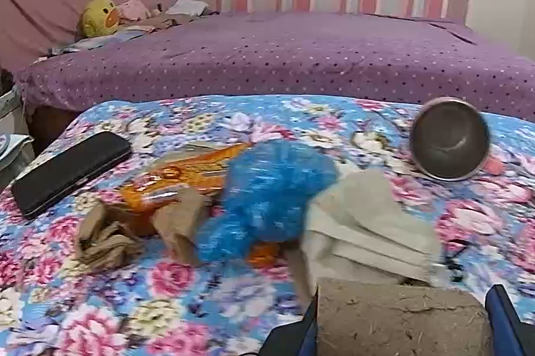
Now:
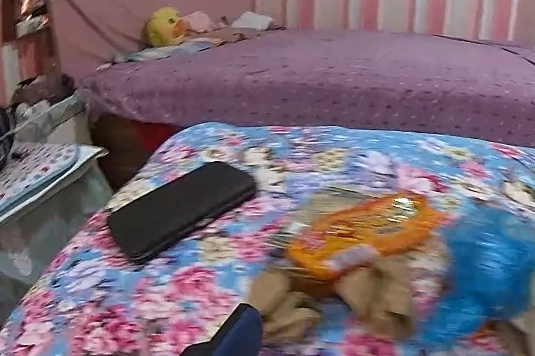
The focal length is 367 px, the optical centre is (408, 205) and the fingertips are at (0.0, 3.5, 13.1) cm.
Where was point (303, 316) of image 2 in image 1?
[117, 241]
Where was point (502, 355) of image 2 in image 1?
[286, 283]
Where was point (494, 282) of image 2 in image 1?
[255, 200]
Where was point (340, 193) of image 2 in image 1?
[193, 149]
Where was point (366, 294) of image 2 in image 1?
[167, 223]
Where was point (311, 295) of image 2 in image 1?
[126, 225]
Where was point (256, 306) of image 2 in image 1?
[81, 234]
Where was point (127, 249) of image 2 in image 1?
[23, 208]
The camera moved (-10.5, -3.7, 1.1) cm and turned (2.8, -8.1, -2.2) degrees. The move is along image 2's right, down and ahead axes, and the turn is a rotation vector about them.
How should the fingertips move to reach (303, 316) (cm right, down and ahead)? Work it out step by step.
In image 1: (117, 241)
Lens distortion: too large to triangulate
Estimated depth ≈ 19.7 cm
Right of the camera ≈ -6.0 cm
Down from the camera ≈ 6.3 cm
Offset = (right, down, depth) - fingertips = (-6.0, 6.3, 19.7) - (0.0, 3.5, 13.1) = (-6.0, 2.8, 6.6) cm
Would closing now pinch that exact spot? no
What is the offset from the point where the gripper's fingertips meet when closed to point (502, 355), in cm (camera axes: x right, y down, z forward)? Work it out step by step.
In image 1: (286, 283)
Lens distortion: too large to triangulate
Estimated depth ≈ 21.0 cm
Right of the camera ≈ 5.8 cm
Down from the camera ≈ 9.4 cm
Offset = (right, down, depth) - fingertips = (5.8, 9.4, 21.0) - (0.0, 3.5, 13.1) = (5.8, 5.9, 7.9) cm
Would closing now pinch that exact spot? no
